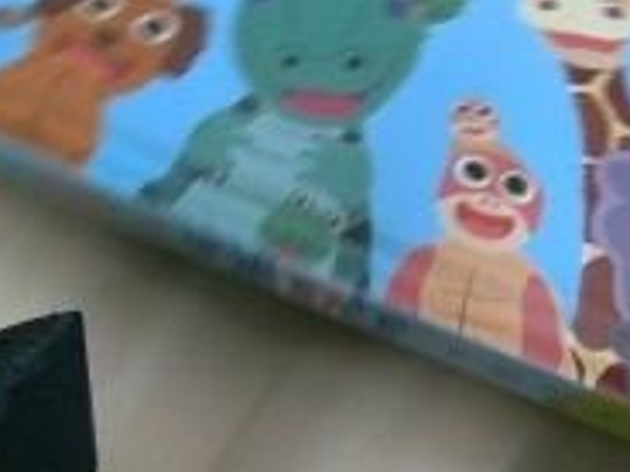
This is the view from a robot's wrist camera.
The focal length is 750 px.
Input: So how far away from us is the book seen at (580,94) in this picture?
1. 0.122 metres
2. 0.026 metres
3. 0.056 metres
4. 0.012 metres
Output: 1.
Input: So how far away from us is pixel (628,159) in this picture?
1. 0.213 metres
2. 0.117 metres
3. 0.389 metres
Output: 2.
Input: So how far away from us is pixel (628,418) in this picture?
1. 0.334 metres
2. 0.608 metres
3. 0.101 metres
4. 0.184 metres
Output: 3.
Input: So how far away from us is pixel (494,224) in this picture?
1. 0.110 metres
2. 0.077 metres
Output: 1.
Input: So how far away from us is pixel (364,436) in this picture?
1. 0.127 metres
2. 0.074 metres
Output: 1.
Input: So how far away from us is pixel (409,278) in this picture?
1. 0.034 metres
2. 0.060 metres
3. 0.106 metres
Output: 3.
